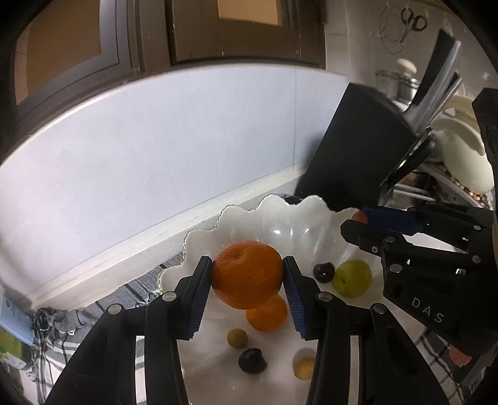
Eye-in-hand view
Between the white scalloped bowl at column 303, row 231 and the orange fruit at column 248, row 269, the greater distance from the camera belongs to the white scalloped bowl.
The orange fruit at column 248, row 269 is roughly 42mm across.
